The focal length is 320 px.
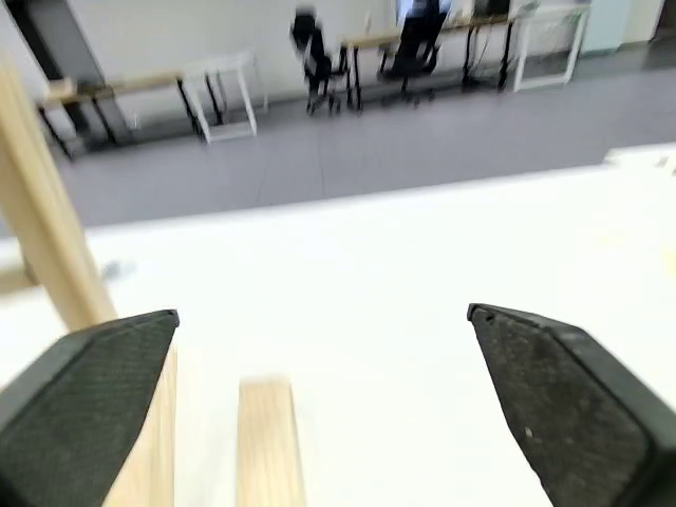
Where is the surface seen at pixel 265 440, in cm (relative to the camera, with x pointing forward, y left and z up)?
(22.3, 4.7, -11.2)

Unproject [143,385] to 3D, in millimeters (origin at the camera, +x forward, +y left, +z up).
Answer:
(80, 48, -26)

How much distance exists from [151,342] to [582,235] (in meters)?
0.42

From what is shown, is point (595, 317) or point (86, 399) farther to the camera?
point (595, 317)

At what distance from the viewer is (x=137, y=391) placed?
7.7 centimetres

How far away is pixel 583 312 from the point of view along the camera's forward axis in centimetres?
27.6

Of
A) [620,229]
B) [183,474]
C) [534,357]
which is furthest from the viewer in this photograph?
[620,229]

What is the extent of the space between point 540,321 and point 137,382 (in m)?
0.10

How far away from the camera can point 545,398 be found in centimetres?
6.6

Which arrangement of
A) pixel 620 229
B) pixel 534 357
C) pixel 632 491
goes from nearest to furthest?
pixel 632 491, pixel 534 357, pixel 620 229

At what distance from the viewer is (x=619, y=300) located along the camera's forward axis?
0.922ft

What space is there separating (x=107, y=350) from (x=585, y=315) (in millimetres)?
334

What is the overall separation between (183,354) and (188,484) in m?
0.12

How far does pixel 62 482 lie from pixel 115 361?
0.078 ft

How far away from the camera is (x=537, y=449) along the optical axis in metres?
0.07

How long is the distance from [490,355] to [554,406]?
0.03 m

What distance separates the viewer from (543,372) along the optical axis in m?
0.07

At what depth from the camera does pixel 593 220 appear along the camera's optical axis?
1.194 ft

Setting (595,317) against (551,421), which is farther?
(595,317)

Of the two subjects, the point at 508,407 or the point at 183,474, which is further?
the point at 183,474

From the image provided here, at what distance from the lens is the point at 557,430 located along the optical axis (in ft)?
0.21

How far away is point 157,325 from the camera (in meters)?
0.09

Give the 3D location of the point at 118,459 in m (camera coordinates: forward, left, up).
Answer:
(0.069, 0.046, -0.039)
